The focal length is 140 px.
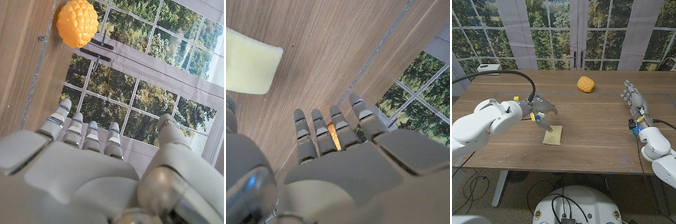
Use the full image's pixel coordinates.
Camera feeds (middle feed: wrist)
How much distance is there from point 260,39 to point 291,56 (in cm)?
5.8

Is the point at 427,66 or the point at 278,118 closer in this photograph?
the point at 278,118

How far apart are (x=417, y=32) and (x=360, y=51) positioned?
211 millimetres

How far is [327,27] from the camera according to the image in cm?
24.1

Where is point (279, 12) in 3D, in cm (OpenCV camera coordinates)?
(-7.6, -11.9, 17.5)

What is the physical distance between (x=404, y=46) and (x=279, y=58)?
0.384 metres

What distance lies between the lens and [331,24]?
242mm

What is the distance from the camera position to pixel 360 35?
30.8 centimetres

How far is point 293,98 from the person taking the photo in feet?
0.964

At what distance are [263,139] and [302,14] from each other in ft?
0.856

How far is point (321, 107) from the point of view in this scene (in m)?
0.395

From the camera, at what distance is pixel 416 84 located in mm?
581

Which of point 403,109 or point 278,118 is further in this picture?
point 403,109

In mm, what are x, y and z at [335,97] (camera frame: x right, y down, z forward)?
(-12, -38, 404)

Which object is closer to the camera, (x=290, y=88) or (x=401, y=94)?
(x=290, y=88)

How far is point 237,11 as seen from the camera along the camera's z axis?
14.1cm

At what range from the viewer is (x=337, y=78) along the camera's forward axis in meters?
0.353

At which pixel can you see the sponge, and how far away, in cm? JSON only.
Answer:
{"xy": [234, 63], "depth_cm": 16.5}
